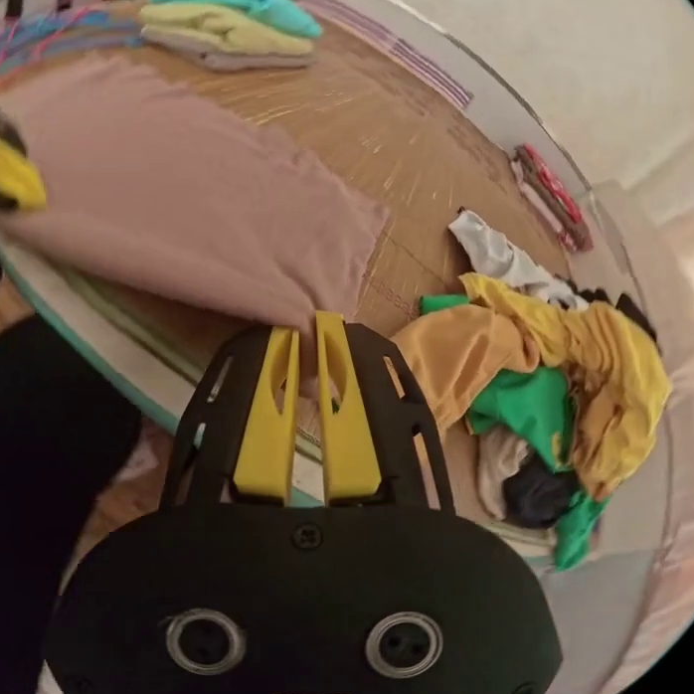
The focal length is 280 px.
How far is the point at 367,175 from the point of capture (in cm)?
36.4

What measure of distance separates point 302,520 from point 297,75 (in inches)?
27.23

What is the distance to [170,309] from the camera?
157 mm

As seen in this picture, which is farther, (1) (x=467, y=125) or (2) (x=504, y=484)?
(1) (x=467, y=125)

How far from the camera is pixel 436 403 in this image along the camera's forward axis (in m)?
0.230

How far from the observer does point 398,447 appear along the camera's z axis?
72 mm

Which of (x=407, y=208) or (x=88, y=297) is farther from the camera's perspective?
(x=407, y=208)

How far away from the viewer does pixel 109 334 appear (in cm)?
12.9

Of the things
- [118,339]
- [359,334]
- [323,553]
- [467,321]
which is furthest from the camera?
[467,321]

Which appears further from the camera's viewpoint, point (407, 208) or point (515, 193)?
point (515, 193)

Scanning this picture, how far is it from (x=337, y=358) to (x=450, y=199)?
55.3 centimetres

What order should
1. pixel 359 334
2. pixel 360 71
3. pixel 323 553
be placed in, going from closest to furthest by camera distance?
pixel 323 553 < pixel 359 334 < pixel 360 71

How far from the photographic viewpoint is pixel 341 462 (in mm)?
67

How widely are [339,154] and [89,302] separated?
37.2cm

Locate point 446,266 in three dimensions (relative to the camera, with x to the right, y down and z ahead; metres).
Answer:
(0.148, -0.112, 0.384)

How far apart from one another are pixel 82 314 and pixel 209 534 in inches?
6.45

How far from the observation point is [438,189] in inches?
19.36

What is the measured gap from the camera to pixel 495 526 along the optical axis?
290 mm

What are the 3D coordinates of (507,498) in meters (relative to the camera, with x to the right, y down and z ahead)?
(0.196, 0.182, 0.283)

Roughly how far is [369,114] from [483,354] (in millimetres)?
561

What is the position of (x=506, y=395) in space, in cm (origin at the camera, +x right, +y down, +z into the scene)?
(16.8, 5.2, 26.9)

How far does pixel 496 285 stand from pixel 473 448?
0.653ft

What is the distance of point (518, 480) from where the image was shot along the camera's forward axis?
280 millimetres
